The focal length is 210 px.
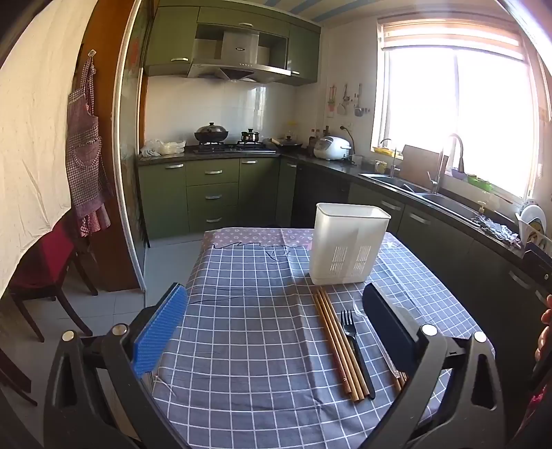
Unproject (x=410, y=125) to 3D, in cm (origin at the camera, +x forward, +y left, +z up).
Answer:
(133.9, -111.6, 82.4)

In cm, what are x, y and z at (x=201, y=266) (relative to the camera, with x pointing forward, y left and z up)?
(45.3, 16.4, -9.1)

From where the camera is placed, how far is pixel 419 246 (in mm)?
866

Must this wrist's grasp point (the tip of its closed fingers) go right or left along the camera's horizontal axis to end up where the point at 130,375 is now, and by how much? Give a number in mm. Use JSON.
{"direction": "left", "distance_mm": 44}

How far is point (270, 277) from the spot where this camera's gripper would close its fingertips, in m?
0.316

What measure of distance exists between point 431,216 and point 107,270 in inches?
75.04

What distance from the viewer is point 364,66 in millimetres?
1427

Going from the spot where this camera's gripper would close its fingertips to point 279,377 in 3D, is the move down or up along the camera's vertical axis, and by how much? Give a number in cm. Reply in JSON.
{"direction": "down", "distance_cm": 17.1}

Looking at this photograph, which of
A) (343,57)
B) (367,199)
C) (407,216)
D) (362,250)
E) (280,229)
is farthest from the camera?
(343,57)

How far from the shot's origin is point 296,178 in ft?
5.812

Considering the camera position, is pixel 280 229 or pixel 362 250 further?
pixel 280 229

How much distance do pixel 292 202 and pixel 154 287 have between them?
52.91 inches

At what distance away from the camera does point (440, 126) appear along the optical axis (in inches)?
43.20

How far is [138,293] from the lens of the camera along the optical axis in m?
1.206

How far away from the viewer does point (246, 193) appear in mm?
1946

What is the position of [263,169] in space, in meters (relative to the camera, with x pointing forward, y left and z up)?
(1.912, 0.096, 0.524)

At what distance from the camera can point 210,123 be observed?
179.4 centimetres

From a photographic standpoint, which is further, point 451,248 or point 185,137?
point 185,137

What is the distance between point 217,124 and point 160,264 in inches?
59.25

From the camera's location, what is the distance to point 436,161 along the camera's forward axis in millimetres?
1094

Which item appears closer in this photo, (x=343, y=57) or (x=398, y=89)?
(x=398, y=89)

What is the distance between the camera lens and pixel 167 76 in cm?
154.4

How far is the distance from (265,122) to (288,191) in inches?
38.66

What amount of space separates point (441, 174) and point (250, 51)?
1.965 metres

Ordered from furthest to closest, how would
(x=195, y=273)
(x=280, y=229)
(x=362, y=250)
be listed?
1. (x=280, y=229)
2. (x=195, y=273)
3. (x=362, y=250)

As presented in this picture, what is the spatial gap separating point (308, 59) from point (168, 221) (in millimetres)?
2172

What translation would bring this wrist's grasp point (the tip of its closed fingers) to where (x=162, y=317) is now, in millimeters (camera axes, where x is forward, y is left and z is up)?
(-51, 50, -6)
